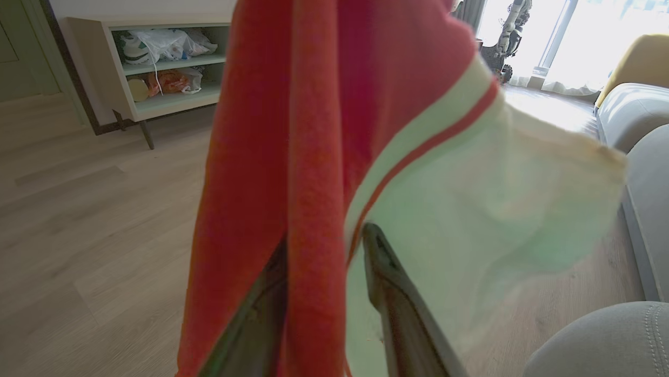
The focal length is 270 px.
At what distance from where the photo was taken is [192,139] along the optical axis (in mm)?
1373

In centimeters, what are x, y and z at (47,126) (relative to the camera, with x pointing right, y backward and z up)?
(-159.5, -140.7, 34.3)

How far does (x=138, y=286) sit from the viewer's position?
0.652 m

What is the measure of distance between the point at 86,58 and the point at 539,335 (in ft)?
6.173

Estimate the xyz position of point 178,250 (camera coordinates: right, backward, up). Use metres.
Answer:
(-0.447, -0.757, -0.179)

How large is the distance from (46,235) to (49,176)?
1.402ft

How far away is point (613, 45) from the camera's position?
2556mm

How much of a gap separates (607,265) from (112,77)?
192.3cm

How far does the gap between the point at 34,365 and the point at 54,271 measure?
0.274m

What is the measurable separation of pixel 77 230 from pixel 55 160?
604 millimetres

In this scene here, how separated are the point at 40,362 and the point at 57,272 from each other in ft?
0.864

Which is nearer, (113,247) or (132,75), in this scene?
(113,247)

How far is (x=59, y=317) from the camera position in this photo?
57.0 centimetres

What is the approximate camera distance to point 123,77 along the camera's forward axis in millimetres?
1049

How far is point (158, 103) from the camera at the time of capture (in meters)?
1.268

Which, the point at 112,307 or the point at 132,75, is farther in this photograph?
the point at 132,75

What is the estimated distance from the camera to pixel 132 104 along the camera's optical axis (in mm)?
1117

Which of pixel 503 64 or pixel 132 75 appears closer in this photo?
pixel 132 75

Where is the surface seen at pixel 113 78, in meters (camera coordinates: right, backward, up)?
(-0.914, -1.070, 0.454)

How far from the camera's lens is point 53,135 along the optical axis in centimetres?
132.8

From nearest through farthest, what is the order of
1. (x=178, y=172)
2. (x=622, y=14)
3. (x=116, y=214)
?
(x=116, y=214), (x=178, y=172), (x=622, y=14)

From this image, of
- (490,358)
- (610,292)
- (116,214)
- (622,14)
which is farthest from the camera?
(622,14)

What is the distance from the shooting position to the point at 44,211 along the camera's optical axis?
2.819 ft
